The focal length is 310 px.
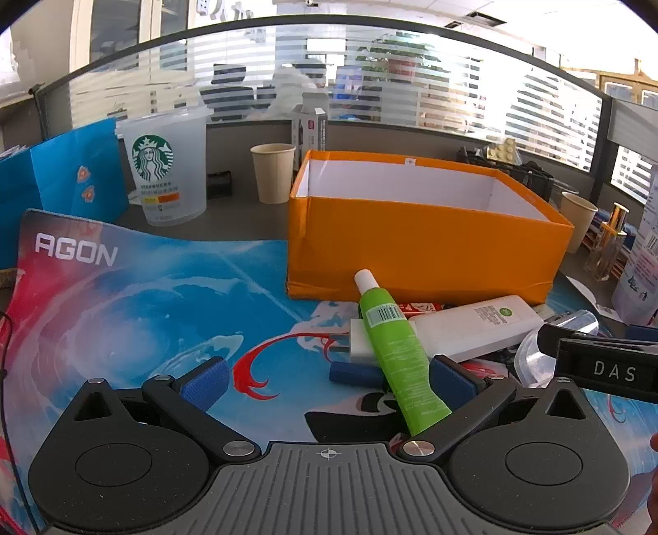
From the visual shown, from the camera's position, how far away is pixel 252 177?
0.57m

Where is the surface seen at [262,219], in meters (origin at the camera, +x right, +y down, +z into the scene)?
(-0.101, -0.095, 0.443)

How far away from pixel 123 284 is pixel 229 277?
0.434 ft

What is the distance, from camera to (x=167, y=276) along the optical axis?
12.37 inches

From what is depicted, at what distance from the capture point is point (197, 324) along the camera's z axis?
0.842ft

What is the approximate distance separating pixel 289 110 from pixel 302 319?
43.5 centimetres

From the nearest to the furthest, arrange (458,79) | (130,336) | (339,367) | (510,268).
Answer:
(339,367), (130,336), (510,268), (458,79)

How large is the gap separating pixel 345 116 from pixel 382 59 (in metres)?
0.14

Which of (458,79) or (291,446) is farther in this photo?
(458,79)

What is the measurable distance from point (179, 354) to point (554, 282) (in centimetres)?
44.2

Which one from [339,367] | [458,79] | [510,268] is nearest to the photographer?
[339,367]

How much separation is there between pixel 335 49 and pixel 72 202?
50.6 cm

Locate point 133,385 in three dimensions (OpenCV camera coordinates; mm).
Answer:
(-155, 80, 195)

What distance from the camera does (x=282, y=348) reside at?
0.791ft

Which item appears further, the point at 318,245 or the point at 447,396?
the point at 318,245

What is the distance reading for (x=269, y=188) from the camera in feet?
1.57

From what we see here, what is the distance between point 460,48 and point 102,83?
773 mm

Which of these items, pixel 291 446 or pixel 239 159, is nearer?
pixel 291 446

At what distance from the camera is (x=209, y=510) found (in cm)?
4.0

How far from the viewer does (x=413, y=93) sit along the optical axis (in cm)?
47.9

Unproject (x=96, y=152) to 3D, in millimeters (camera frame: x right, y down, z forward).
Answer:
(-383, -215, 357)

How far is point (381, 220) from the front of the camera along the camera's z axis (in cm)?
24.6

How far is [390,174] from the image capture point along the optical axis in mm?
405
